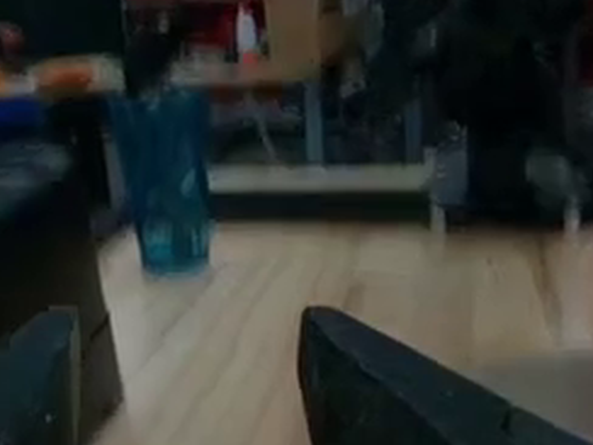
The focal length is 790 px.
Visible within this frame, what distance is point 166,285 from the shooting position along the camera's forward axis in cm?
65.9

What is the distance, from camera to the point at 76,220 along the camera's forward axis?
432mm

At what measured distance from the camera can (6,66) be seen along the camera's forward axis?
3.292 m

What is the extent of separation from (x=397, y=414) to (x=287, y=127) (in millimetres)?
3487

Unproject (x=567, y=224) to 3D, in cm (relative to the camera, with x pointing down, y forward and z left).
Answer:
(0.2, 73.8, -22.6)

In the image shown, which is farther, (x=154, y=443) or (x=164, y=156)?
(x=164, y=156)

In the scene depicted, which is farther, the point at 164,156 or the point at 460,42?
the point at 164,156

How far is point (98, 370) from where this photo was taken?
1.480 feet

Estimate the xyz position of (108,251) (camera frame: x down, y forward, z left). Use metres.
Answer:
(0.028, 0.741, 0.182)

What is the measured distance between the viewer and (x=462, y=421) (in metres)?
0.076

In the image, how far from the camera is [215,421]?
1.519ft

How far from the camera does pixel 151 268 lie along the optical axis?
694 millimetres

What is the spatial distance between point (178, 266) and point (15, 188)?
0.313 metres

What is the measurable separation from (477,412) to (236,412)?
1.334 feet

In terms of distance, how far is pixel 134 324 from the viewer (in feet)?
1.930

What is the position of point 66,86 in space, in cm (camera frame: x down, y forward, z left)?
(-52.0, 289.4, 87.4)

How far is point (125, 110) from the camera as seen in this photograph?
0.644 metres

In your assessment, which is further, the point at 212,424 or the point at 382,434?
the point at 212,424

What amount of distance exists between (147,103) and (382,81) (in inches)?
7.64

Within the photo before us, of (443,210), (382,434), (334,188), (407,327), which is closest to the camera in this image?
(382,434)

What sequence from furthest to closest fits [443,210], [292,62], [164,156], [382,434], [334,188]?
[292,62] → [334,188] → [443,210] → [164,156] → [382,434]

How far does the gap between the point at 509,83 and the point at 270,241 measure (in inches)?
9.57

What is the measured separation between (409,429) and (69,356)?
38mm
